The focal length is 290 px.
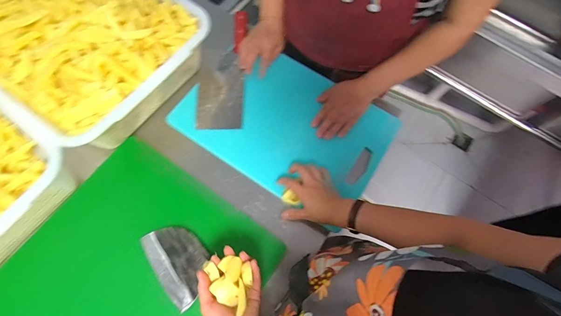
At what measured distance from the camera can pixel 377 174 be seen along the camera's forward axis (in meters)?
1.579

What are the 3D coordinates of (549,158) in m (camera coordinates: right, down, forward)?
(1.286, 0.003, 1.382)

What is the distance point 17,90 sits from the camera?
0.511 m

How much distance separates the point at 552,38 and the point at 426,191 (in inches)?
31.27

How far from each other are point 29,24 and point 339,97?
2.045ft

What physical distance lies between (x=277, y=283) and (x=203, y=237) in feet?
0.546

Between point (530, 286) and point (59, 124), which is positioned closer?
point (530, 286)

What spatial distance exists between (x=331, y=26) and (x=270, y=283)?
0.503 metres

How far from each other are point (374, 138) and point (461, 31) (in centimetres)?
24.6

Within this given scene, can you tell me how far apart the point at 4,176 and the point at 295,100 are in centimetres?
59.2

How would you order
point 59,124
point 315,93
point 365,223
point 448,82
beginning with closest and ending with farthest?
point 365,223, point 59,124, point 315,93, point 448,82

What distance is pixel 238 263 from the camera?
1.479 ft

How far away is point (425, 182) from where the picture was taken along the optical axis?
1.486 meters

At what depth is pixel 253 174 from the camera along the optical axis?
607 mm

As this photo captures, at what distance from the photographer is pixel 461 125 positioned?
57.15 inches

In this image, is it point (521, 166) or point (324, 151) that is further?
point (521, 166)

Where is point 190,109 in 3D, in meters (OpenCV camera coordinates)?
(-0.202, -0.109, 0.646)

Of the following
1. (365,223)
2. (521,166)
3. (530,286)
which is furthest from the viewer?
(521,166)

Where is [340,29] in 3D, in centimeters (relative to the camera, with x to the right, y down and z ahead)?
(11.6, -24.7, 55.4)

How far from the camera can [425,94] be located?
4.906 feet

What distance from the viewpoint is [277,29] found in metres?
0.653

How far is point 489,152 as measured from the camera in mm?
1446
